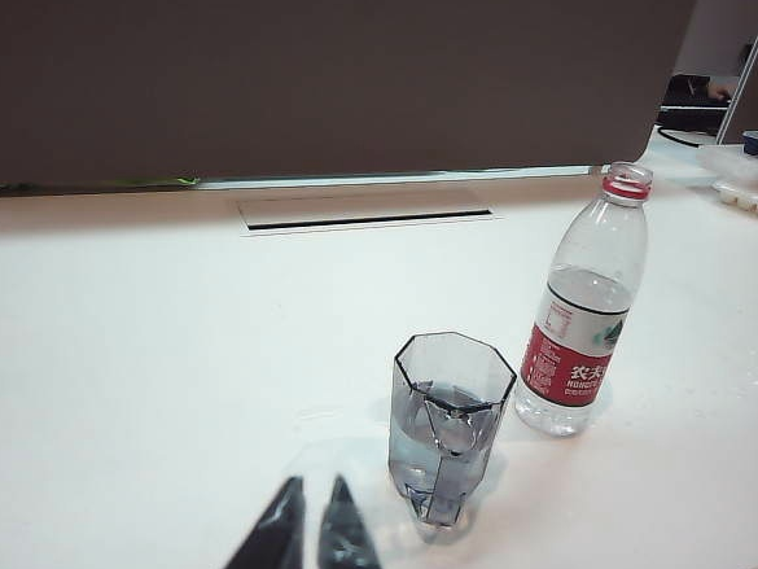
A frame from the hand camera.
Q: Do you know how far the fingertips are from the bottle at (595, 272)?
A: 0.362 m.
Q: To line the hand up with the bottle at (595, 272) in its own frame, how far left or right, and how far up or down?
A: Right 0.161 m, then down 0.127 m.
